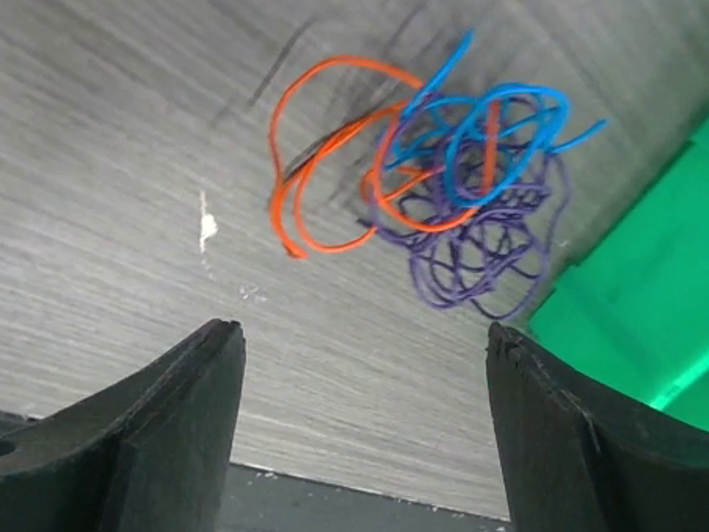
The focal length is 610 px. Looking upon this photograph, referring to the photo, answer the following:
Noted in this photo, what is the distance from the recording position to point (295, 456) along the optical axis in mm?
302

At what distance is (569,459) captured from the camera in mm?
88

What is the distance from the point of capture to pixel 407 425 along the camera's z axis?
0.324 metres

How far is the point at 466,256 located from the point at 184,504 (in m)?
0.180

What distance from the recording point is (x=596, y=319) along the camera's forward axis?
0.884 ft

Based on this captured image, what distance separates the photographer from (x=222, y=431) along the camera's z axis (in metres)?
0.130

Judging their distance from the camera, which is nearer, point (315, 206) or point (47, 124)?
point (47, 124)

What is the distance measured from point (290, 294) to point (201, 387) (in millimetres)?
128

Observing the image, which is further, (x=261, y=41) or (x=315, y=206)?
(x=315, y=206)

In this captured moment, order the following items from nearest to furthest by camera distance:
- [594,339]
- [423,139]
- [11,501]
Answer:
[11,501] → [423,139] → [594,339]

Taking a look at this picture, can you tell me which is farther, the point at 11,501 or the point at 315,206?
the point at 315,206

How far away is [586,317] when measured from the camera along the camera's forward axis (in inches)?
10.78

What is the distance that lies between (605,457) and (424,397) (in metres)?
0.243

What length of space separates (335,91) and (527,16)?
0.073m

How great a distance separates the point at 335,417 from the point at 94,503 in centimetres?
23.2

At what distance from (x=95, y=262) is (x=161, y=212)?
2.7 cm

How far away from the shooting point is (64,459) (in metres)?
0.070

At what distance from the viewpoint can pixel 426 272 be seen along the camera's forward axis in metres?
0.260

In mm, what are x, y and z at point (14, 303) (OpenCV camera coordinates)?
(-110, 12, 200)

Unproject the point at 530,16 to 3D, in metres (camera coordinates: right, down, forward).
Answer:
(0.061, -0.087, 0.209)

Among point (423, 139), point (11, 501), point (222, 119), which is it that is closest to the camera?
point (11, 501)

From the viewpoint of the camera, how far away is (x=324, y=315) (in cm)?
25.6

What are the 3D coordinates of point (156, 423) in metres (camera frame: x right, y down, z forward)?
(-0.029, 0.023, 0.091)
